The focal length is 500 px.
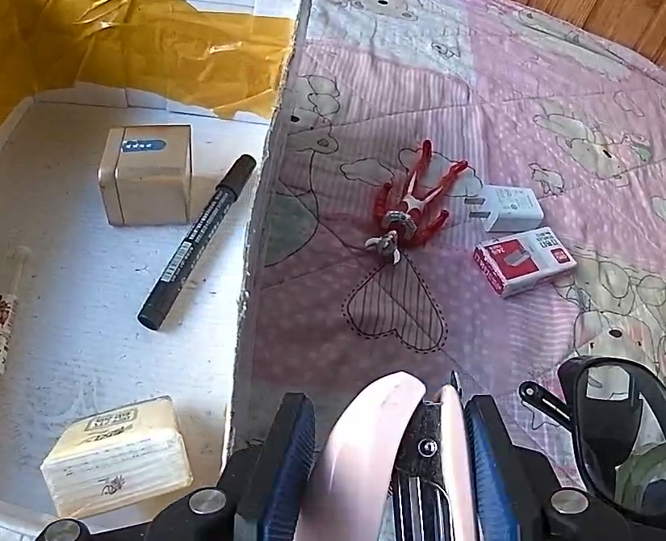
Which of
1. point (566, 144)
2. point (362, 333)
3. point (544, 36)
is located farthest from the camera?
point (544, 36)

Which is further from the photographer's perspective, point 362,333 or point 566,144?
point 566,144

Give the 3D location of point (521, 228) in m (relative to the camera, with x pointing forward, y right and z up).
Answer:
(0.344, 0.137, 0.032)

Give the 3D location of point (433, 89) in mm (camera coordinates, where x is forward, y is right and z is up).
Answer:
(435, 92, 171)

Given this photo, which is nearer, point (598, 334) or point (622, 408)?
point (622, 408)

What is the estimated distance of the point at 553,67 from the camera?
1.740ft

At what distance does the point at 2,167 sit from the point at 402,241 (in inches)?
11.64

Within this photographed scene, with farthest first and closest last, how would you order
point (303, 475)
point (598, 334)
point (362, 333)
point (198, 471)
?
point (598, 334) > point (362, 333) > point (198, 471) > point (303, 475)

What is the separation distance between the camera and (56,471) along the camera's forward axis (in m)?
0.143

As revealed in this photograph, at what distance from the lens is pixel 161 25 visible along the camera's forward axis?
0.296 m

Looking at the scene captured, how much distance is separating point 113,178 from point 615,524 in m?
0.273

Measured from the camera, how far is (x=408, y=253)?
1.047ft

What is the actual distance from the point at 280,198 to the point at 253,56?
10.2 cm

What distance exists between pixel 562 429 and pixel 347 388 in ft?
0.434

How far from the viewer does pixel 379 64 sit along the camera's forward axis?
0.446 m

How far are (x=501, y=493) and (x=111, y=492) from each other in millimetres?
135

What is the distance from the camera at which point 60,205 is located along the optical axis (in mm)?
292

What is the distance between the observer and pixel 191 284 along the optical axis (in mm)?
278

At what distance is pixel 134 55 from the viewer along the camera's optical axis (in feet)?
1.029

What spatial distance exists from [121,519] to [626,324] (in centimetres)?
34.2

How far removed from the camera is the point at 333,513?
9.8 centimetres

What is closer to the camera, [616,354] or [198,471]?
[198,471]

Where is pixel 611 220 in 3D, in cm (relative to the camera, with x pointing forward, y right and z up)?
(38.2, 24.2, 4.5)
